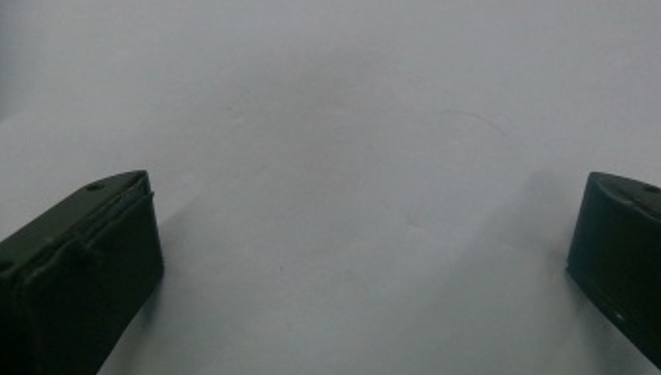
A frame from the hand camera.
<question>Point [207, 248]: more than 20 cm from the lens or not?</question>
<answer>no</answer>
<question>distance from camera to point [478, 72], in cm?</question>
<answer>That's 11.5 cm.</answer>
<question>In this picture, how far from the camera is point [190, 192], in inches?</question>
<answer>About 3.9 in from the camera.</answer>
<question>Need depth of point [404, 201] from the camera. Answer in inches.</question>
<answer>Approximately 3.9 in.</answer>
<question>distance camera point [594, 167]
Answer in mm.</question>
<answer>It's roughly 103 mm from the lens.</answer>
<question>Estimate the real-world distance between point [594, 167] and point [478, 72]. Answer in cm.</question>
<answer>3.9 cm or so.</answer>
